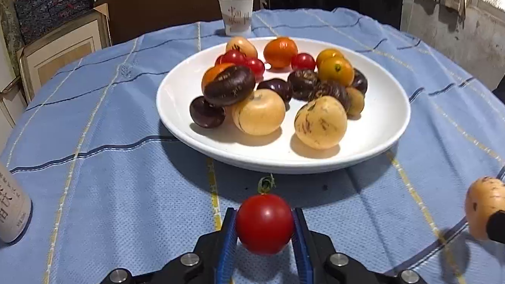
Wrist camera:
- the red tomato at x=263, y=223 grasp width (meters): 0.028
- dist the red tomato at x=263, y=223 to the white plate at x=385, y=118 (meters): 0.174
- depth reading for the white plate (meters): 0.210
